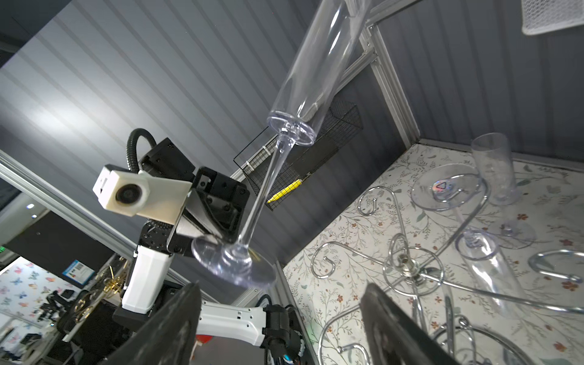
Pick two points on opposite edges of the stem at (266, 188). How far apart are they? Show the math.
True span ≈ 9.1 cm
Endpoints: (242, 248), (288, 136)
Span in pixels = sqrt((288 - 242)^2 + (248 - 136)^2) = 121 px
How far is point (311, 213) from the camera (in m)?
0.832
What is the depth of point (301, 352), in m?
0.538
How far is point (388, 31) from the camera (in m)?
0.637
